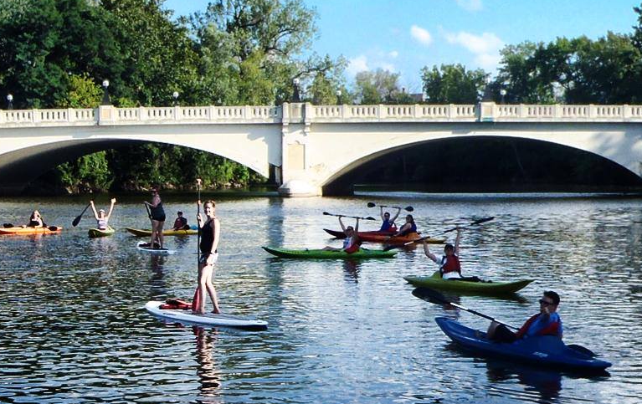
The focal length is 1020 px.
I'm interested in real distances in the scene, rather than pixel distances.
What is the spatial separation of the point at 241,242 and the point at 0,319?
15.7m

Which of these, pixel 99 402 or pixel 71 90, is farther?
pixel 71 90

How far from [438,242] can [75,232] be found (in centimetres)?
1372

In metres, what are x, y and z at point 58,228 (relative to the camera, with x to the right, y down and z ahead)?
(-9.77, 1.00, 37.78)

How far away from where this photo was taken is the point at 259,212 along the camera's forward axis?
4960 centimetres

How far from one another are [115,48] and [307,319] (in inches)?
2373

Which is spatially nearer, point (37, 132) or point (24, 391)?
point (24, 391)

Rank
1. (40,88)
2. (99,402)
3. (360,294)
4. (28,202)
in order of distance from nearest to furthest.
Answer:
(99,402), (360,294), (28,202), (40,88)

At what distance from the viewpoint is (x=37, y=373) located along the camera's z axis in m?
14.5

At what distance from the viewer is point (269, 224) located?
41.7 metres

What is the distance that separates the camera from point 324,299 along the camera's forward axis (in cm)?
2141

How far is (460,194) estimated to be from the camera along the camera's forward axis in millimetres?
70557

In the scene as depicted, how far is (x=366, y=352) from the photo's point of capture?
15.9 m

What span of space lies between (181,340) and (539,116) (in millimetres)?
47507

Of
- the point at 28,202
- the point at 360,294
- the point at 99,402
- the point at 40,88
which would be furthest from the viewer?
the point at 40,88

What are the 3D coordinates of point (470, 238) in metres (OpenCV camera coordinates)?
(5.29, 1.30, 36.09)

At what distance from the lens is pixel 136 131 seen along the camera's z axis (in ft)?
206

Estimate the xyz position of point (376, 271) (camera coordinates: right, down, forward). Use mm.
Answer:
(1434, 1804, 26516)

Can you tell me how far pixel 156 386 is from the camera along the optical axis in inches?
545

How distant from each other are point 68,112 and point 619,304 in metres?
47.0

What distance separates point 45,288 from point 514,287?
34.0 feet

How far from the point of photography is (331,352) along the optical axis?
1591cm

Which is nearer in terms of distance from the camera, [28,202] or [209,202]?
[209,202]
